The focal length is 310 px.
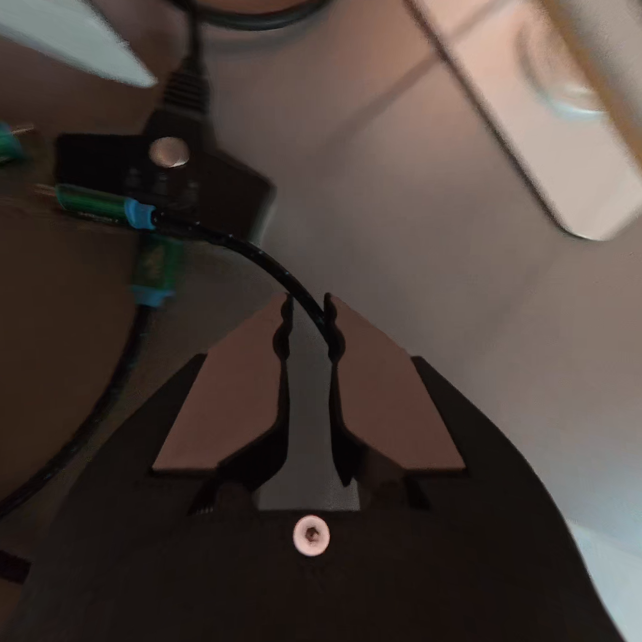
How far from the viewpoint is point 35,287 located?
0.465 feet

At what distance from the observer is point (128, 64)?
113 mm

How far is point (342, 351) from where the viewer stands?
0.098 metres

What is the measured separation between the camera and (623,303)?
8.70 inches

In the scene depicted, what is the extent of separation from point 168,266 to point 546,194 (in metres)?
0.238

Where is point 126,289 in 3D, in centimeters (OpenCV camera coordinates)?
(-9.8, -1.6, 15.1)

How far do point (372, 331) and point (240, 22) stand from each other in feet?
0.613

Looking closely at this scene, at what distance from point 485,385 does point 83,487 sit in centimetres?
19.9

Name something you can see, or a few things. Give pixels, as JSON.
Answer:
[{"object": "black cable", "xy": [262, 255]}]

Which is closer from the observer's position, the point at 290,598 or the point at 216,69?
the point at 290,598

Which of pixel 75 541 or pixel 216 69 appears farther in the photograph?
pixel 216 69

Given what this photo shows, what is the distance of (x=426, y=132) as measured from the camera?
198mm

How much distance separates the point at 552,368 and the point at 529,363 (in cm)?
1.7

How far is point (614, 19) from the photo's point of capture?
108 millimetres

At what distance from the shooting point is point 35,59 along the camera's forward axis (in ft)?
0.495

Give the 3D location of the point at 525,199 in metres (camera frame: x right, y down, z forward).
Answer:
(0.136, -0.081, 0.210)

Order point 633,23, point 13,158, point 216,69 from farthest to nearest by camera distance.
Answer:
point 216,69 > point 13,158 > point 633,23

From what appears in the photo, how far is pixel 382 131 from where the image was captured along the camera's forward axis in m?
0.191
